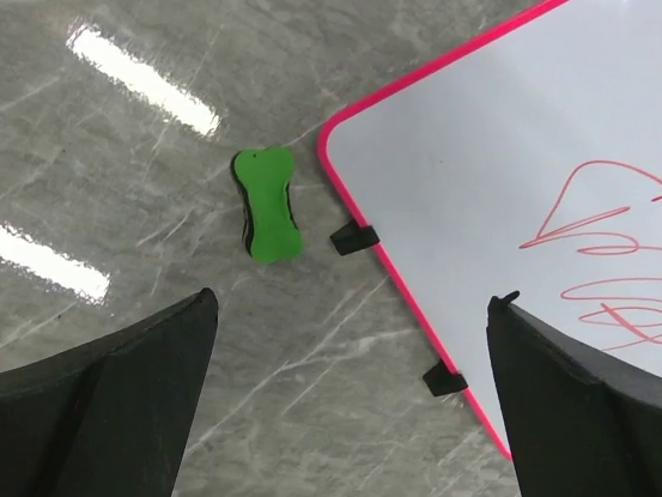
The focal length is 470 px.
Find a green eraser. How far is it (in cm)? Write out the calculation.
Position in the image: (263, 171)
Edges: (261, 149), (272, 261)
Apparent size = sqrt((272 - 261)**2 + (261 - 149)**2) = 113 px
Physical size ~ 7.2 cm
Depth = focal length * physical size / apparent size = 470 * 7.2 / 113 = 29.9 cm
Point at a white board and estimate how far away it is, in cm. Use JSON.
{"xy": [614, 94], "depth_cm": 25.1}
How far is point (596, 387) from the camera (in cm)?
8.3
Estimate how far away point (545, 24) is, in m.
0.24
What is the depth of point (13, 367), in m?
0.28
